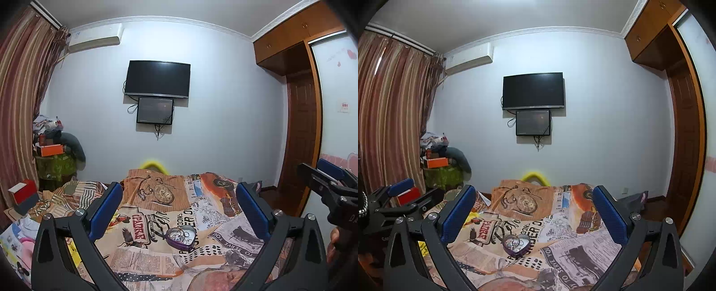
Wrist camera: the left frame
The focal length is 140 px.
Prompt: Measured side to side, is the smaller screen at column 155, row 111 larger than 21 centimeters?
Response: Yes

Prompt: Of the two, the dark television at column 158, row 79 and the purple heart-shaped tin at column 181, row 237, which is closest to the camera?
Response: The purple heart-shaped tin

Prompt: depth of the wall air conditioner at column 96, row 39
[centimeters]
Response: Roughly 114 centimeters

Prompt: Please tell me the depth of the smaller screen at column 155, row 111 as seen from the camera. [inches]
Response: Roughly 58 inches

